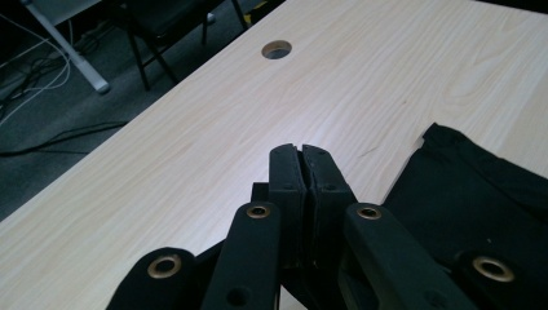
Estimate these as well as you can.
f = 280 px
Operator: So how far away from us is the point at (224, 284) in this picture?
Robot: 51 millimeters
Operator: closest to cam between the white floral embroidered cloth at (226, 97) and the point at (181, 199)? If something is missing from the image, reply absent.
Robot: absent
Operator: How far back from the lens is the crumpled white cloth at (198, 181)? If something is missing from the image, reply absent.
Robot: absent
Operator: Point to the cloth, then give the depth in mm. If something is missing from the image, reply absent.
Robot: (477, 207), 262 millimeters
